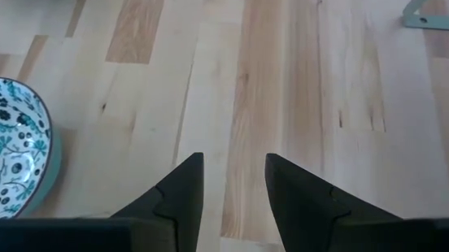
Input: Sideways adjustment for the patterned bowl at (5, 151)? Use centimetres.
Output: left: 18.8
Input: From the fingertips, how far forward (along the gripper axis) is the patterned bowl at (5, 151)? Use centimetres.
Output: 10.6
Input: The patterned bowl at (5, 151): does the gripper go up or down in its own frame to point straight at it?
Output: down
